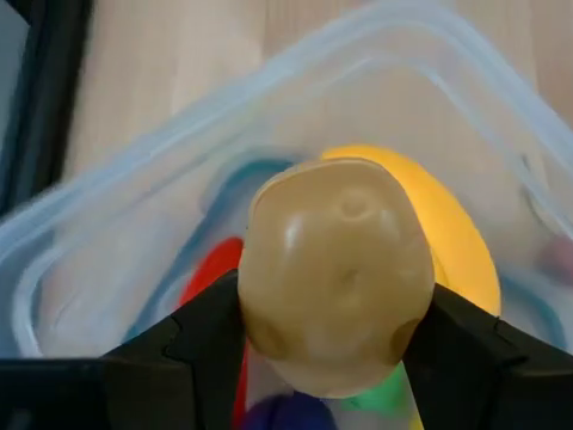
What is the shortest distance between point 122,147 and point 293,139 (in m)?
0.086

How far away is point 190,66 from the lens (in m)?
0.203

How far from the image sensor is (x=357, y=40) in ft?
0.663

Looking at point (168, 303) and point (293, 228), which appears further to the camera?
point (168, 303)

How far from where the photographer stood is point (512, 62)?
19.4cm

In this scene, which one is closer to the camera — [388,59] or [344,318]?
[344,318]

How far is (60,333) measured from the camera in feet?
0.564

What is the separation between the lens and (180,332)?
68 millimetres

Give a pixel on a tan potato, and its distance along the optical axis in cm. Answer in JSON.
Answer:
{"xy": [334, 275], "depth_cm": 7.6}

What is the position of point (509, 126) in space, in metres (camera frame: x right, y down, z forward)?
(0.108, -0.043, 0.186)

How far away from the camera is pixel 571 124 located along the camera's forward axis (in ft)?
0.605

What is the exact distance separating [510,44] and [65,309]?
0.828ft

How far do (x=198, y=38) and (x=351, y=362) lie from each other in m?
0.188

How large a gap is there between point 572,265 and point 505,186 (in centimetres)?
4.4

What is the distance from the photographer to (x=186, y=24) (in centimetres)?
21.0

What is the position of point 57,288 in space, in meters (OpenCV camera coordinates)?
(-0.106, 0.034, 0.177)

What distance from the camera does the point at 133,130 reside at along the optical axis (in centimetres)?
19.6

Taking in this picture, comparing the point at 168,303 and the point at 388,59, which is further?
the point at 388,59
